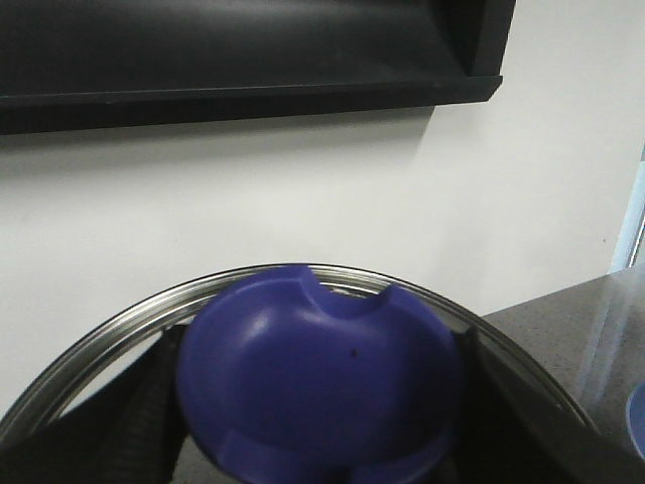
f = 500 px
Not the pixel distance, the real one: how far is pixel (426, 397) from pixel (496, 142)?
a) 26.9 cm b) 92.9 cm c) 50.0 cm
c) 50.0 cm
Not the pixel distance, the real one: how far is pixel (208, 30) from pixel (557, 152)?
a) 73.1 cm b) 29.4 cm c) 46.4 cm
c) 46.4 cm
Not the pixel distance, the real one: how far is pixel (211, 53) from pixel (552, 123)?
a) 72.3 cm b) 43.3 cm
b) 43.3 cm
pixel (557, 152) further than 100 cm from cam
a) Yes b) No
b) No
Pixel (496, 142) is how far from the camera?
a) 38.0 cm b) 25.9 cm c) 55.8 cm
c) 55.8 cm
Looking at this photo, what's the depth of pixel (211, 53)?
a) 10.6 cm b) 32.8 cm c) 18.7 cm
b) 32.8 cm
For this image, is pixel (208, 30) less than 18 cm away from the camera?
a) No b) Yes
a) No
